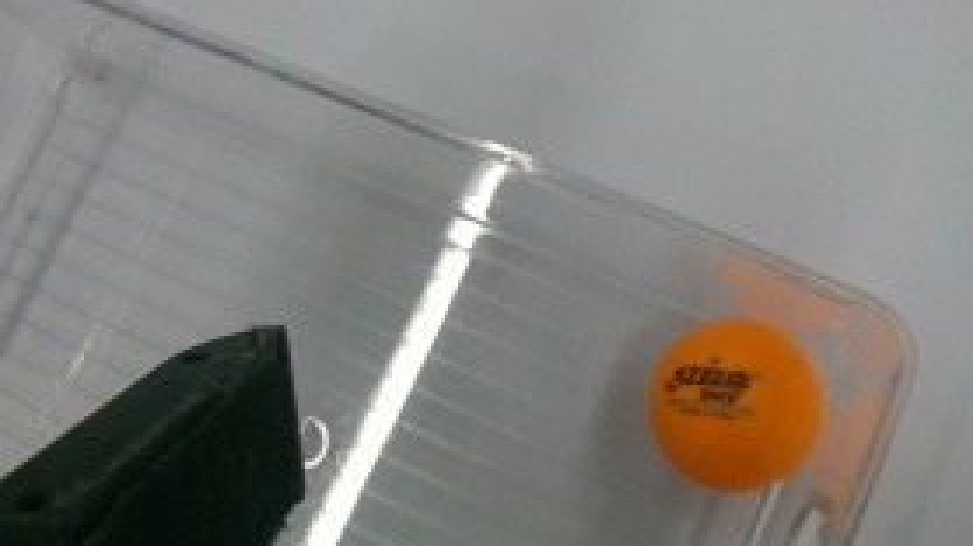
| the ball breadth | 3.8 cm |
| viewer distance to the ball | 15.8 cm |
| the tray depth value | 22.5 cm |
| spatial distance the tray @ (491, 155) to the ball @ (729, 404) | 11.1 cm |
